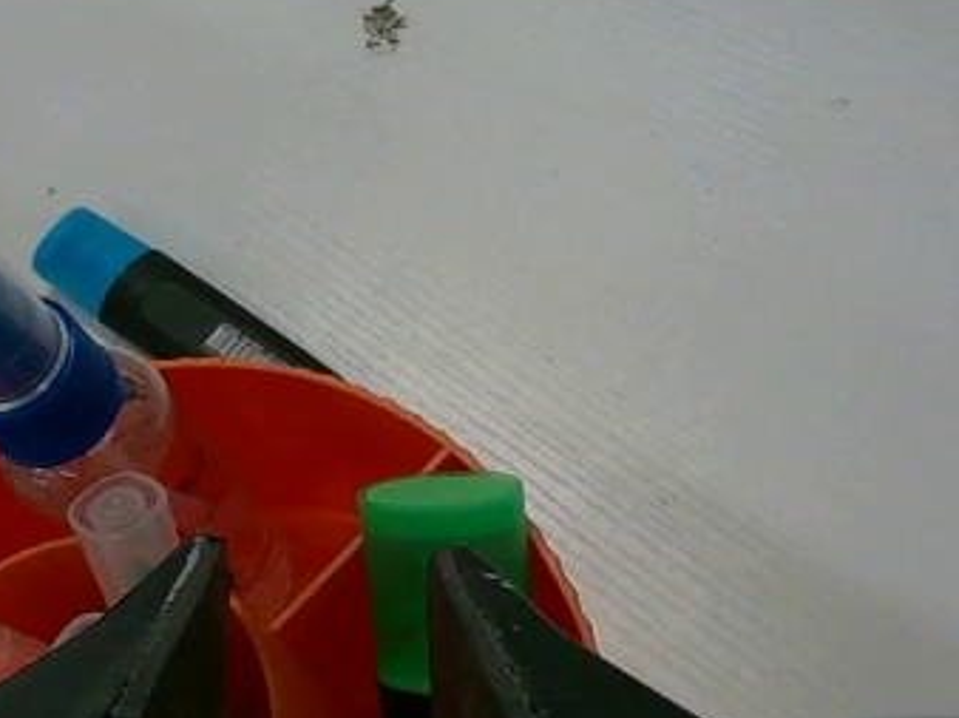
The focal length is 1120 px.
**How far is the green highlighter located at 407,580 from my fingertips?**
1.7 cm

